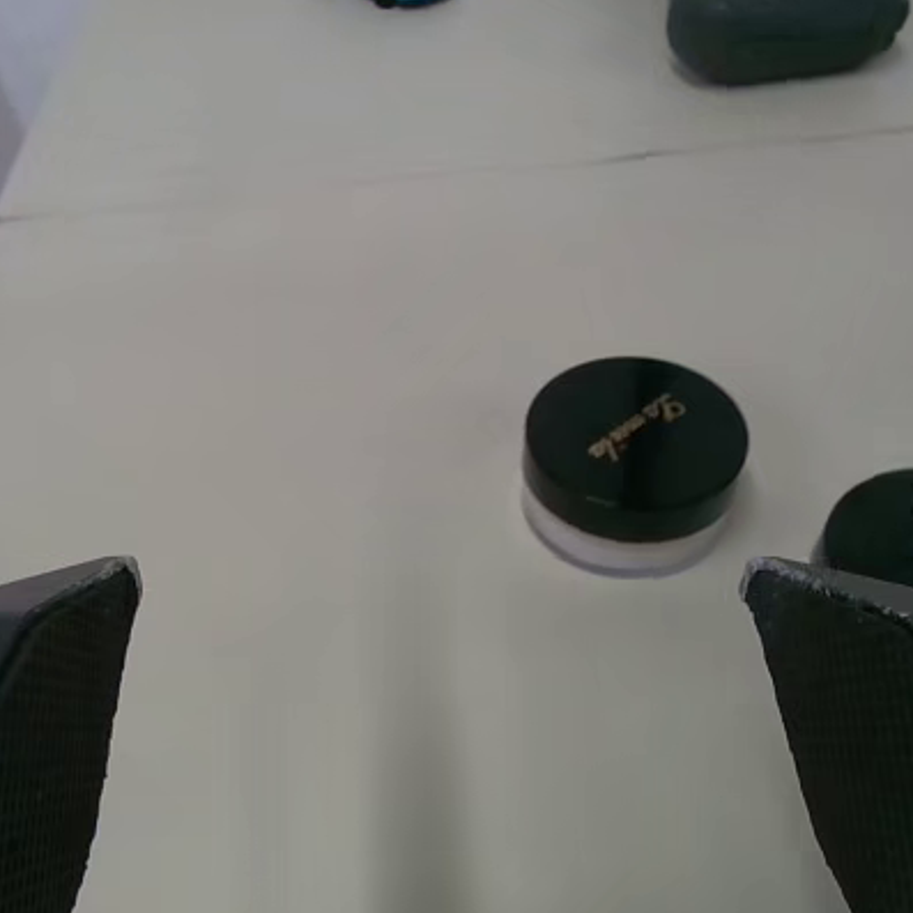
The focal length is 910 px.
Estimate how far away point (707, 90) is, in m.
0.374
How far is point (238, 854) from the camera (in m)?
0.178
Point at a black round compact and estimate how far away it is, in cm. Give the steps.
Pixel: (638, 440)
Edge pixels: (524, 462), (742, 471)
Size in the image = sqrt((742 - 524)^2 + (471 - 462)^2) = 218 px
Actual size: about 4.9 cm
Distance from the camera = focal length * actual size / size in the image = 910 * 4.9 / 218 = 20.5 cm
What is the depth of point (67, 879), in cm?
7.7
